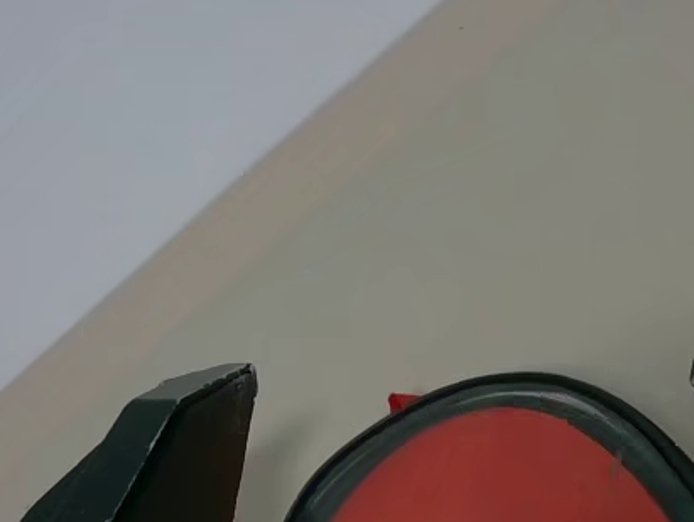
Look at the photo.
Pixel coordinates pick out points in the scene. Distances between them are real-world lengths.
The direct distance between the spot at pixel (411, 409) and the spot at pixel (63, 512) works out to 18.1cm.
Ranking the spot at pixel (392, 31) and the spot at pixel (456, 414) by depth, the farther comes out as the spot at pixel (392, 31).
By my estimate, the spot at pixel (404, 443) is 22.7cm from the camera.
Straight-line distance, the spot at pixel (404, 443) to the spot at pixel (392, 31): 44.5cm.
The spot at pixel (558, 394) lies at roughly 20.9cm from the camera.
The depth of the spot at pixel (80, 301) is 69.0cm.
